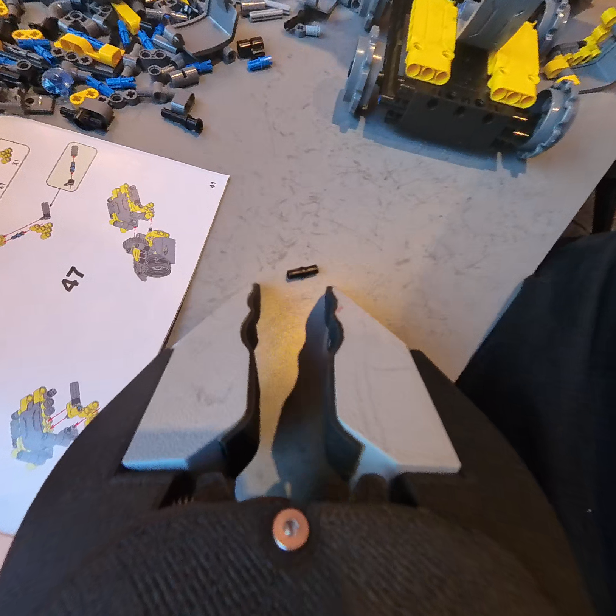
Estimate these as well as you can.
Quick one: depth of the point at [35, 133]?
roughly 16.0 centimeters
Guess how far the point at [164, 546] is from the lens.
roughly 4.5 centimeters
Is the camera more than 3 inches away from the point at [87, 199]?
yes
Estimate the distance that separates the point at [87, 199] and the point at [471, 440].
roughly 19.2 centimeters
